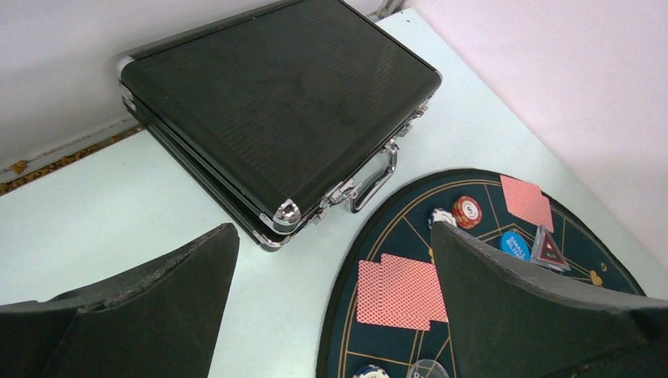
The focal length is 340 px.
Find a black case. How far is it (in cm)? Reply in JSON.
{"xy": [274, 94], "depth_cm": 31.1}
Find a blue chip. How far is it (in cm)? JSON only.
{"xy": [513, 246], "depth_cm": 46.1}
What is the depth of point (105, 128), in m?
0.35
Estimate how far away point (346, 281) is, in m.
0.34
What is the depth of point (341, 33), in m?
0.40
